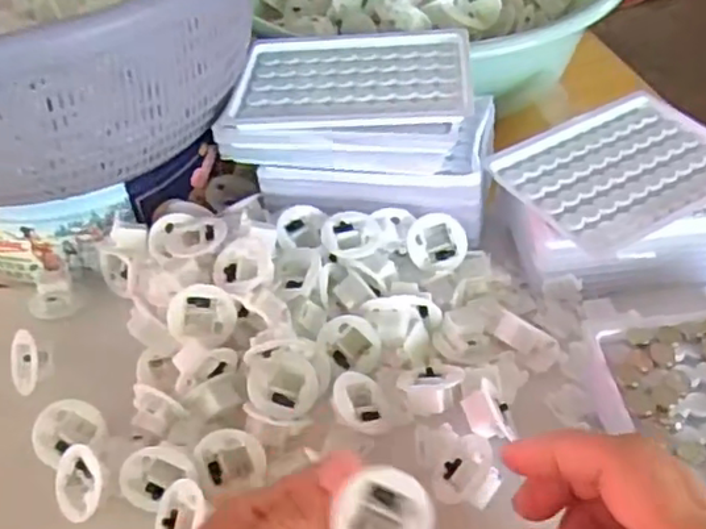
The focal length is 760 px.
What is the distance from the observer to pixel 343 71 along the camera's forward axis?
1.434 feet

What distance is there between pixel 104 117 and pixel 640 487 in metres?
0.276

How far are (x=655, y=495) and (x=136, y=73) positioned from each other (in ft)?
0.905

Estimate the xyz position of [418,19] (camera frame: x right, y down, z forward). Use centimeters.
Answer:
(4.4, -16.6, 51.6)

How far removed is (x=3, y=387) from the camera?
1.273 ft

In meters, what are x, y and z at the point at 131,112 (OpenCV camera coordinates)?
(-0.106, -0.073, 0.367)

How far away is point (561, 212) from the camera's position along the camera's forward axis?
404 millimetres

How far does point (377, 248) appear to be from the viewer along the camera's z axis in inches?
16.46

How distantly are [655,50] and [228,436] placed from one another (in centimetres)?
238.8

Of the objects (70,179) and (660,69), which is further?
(660,69)

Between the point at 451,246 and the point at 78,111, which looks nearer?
the point at 78,111

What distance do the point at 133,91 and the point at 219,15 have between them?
0.194 feet

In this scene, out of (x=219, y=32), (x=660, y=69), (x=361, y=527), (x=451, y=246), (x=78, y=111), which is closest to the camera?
(x=361, y=527)

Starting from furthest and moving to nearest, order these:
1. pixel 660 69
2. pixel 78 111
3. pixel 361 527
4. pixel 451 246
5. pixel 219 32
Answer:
pixel 660 69 → pixel 451 246 → pixel 219 32 → pixel 78 111 → pixel 361 527

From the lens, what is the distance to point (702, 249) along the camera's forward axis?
1.379 ft

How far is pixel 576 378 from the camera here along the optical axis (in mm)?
381

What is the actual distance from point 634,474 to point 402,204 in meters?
0.232

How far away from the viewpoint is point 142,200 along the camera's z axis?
1.462 feet

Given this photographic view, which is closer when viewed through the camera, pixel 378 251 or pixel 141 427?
pixel 141 427

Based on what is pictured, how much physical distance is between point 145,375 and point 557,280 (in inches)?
8.74

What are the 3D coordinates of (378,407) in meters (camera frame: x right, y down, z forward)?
(0.013, 0.070, 0.372)

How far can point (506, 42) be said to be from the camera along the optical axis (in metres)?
0.530

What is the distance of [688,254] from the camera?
418 millimetres
